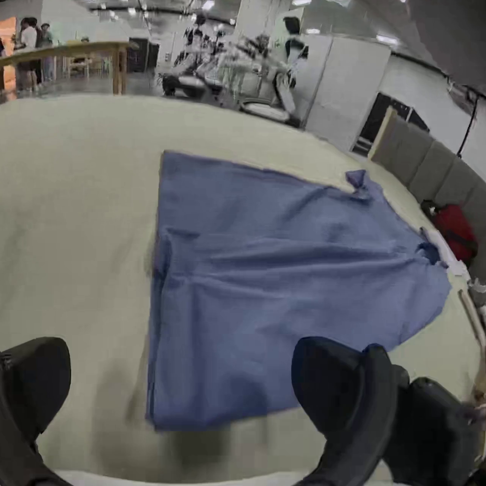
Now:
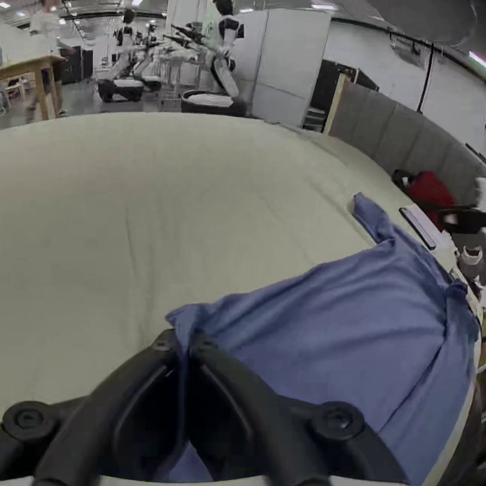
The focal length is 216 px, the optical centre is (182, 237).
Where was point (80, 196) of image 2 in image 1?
[179, 144]
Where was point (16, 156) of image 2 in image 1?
[111, 112]
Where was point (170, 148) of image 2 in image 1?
[242, 134]
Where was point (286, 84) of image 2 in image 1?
[340, 109]
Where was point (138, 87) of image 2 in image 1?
[199, 87]
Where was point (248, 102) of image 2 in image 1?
[303, 119]
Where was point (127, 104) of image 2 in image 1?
[187, 100]
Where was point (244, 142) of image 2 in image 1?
[299, 145]
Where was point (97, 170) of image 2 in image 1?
[188, 134]
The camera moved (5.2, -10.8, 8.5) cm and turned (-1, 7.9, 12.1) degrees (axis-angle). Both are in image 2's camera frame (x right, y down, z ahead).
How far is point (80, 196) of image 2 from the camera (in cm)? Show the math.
Same point in image 1: (179, 144)
Lens distortion: too large to triangulate
Depth by eye ≈ 28.1 cm
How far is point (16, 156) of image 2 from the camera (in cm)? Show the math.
Same point in image 1: (111, 112)
Lens distortion: too large to triangulate
Depth by eye ≈ 37.8 cm
